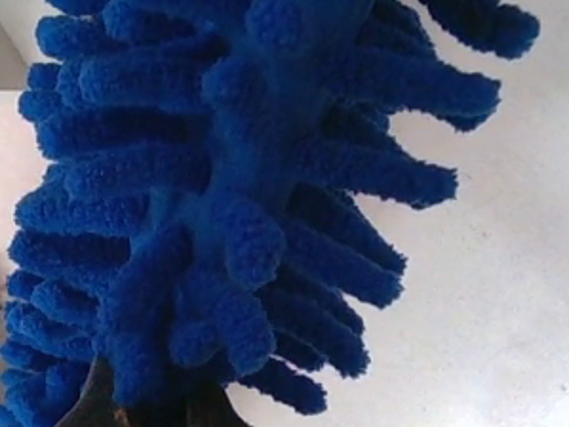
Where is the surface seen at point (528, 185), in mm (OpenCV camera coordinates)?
(87, -9, 289)

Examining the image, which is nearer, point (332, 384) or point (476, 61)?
point (476, 61)

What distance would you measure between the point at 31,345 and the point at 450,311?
198 mm

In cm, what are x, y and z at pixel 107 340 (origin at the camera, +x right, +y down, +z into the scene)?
(-2.5, 1.8, 10.4)

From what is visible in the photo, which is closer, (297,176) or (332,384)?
(297,176)

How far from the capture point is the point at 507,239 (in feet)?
0.964

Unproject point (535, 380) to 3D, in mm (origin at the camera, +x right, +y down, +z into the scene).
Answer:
(94, 63, 296)

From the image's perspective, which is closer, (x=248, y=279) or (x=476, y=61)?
(x=248, y=279)

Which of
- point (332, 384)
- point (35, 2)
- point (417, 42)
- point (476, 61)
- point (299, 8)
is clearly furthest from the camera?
point (35, 2)

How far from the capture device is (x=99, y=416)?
10.1cm

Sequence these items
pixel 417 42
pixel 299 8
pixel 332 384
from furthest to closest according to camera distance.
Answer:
pixel 332 384, pixel 417 42, pixel 299 8

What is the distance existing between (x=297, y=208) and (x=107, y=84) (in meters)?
0.035

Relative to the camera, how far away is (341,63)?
0.103 m

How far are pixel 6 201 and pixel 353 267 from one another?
1.091 feet

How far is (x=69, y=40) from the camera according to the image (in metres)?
0.120

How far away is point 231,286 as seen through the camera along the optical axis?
0.103 m

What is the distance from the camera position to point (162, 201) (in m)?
0.111

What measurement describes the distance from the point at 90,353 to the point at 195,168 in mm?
50

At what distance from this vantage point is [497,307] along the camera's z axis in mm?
298

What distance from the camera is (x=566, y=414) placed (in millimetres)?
293

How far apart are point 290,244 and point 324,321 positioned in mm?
17

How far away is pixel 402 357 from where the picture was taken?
0.317m

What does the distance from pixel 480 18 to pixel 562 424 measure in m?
0.221
